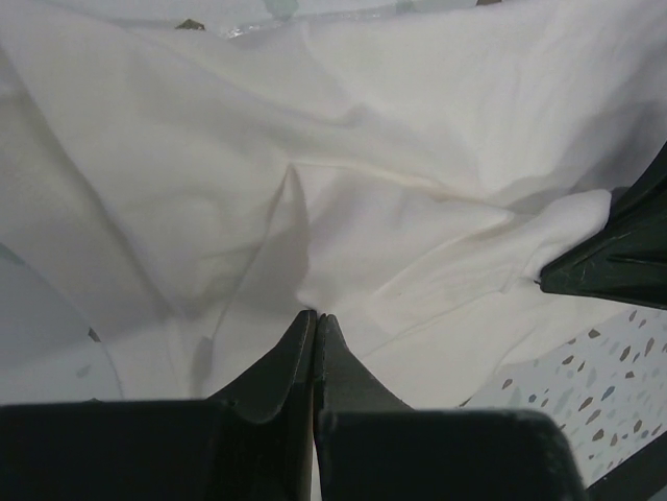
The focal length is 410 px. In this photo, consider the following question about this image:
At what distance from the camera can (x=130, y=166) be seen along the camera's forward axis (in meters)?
0.14

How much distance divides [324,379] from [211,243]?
92 millimetres

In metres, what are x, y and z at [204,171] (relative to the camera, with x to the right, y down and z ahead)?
(-0.049, -0.029, 0.145)

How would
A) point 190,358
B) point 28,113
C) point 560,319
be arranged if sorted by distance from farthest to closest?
point 560,319 → point 190,358 → point 28,113

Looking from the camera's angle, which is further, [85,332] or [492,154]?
[492,154]

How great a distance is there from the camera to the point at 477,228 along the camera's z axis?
20.0 cm

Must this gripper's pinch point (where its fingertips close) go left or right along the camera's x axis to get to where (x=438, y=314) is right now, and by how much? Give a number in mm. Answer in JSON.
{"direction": "right", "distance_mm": 60}

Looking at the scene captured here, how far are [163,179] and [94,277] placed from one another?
0.04 meters

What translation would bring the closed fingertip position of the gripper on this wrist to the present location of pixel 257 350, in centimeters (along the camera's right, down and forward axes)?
(-2.9, 1.9, 3.7)

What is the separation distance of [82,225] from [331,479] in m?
0.14

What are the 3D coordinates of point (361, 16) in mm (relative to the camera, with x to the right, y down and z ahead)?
(8, -92, 156)

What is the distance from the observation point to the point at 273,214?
0.17 m

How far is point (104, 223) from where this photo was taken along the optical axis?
14.3 centimetres

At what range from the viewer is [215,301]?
0.562ft

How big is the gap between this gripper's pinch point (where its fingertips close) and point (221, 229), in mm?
52

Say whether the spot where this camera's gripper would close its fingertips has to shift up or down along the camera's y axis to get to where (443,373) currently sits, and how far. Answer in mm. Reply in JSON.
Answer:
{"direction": "down", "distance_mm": 48}

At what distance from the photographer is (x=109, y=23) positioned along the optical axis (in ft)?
0.39

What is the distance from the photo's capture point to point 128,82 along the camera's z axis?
12.7 cm

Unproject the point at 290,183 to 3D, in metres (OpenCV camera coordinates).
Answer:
(-0.020, -0.028, 0.161)

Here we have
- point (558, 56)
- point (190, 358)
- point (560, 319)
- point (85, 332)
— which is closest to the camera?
point (85, 332)

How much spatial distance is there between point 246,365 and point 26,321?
0.281 feet

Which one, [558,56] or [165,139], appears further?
[558,56]

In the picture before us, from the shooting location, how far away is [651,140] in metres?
0.26

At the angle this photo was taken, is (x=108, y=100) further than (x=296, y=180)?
No

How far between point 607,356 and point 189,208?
36.6cm

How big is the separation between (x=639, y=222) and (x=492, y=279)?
78mm

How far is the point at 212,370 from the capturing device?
0.18 metres
